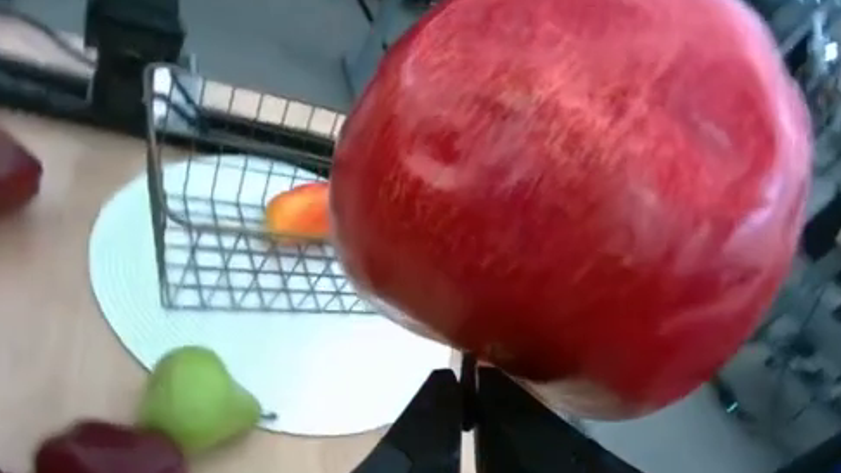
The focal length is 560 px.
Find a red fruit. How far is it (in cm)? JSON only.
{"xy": [571, 161], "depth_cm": 7.0}
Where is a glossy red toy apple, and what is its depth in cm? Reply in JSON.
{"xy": [106, 463], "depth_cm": 31.4}
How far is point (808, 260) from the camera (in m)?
2.409
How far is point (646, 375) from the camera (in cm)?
8.2
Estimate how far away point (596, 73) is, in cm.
7.1
